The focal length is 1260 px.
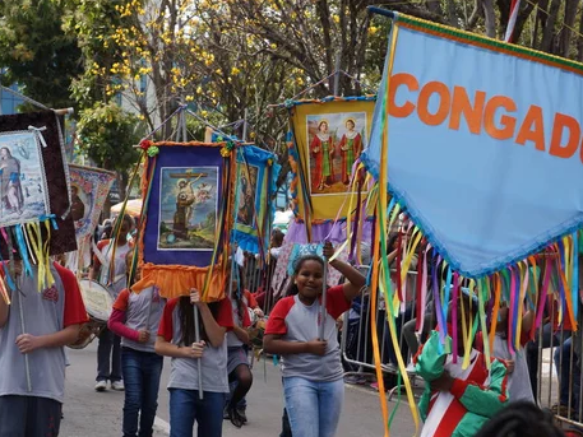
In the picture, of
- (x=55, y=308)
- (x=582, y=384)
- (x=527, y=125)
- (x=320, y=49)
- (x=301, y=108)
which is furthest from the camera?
(x=320, y=49)

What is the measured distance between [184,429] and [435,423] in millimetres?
1944

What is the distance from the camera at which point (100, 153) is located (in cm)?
2835

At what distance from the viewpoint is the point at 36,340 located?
668 centimetres

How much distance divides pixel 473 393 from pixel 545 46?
7.87 metres

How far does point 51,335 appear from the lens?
22.1ft

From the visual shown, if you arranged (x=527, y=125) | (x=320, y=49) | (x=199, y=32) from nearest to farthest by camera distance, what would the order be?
(x=527, y=125)
(x=320, y=49)
(x=199, y=32)

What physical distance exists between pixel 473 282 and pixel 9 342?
106 inches

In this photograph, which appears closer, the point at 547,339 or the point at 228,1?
the point at 547,339

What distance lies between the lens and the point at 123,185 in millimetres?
31519

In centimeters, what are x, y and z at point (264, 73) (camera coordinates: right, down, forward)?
(-59, -319, 2780)

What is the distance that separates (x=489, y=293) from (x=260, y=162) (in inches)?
134

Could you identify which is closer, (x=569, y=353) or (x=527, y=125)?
(x=527, y=125)

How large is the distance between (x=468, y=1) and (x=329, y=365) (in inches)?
550

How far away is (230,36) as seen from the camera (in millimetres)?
24825

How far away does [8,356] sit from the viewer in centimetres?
672

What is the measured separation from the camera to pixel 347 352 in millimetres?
14380

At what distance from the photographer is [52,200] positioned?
7088 millimetres

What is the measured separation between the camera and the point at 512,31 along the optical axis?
575 centimetres

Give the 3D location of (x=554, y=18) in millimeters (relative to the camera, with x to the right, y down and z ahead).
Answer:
(2743, -2090, 13188)

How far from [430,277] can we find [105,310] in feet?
19.0

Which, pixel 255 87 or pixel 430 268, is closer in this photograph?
pixel 430 268

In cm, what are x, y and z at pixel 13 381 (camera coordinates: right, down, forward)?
(-146, 86, 666)
